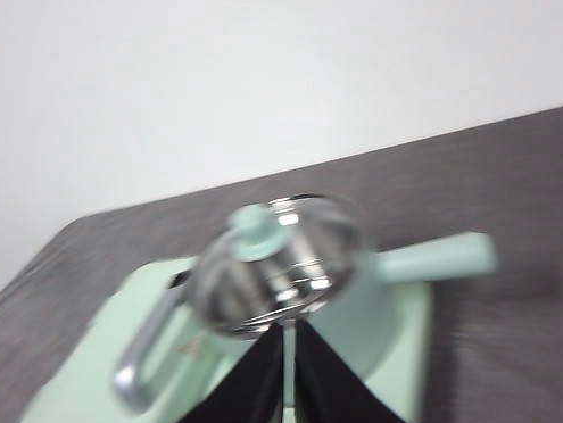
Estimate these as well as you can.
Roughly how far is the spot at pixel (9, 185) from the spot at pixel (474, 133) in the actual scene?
Just about 96.6 cm.
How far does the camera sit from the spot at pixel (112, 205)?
Roughly 108.3 cm from the viewpoint.
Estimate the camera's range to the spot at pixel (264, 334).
11.3 cm from the camera.
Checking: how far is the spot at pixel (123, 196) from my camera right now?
105.6 cm, roughly.
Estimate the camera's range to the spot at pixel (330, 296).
It's roughly 35.2 cm from the lens.
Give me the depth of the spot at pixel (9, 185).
It's about 113.8 cm away.
